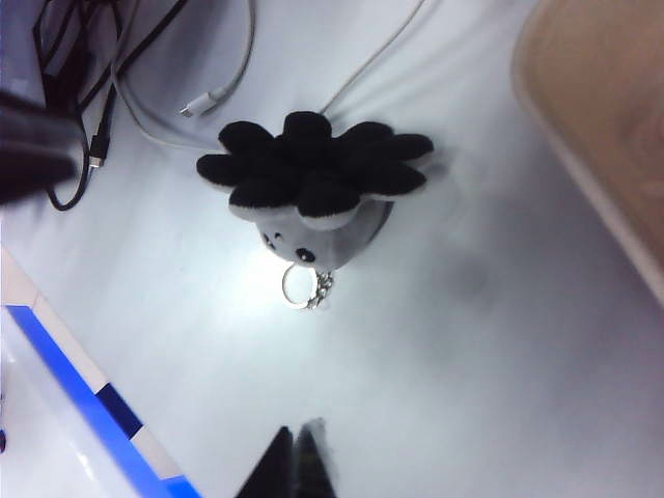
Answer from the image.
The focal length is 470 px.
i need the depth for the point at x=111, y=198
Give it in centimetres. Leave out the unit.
35.9
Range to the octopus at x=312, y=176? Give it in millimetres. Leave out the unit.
183
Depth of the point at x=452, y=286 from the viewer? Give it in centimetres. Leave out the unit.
20.1
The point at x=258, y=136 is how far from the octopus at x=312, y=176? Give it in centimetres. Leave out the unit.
4.1
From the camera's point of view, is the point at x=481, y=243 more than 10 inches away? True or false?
False.
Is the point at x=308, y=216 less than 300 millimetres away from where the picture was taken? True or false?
True.
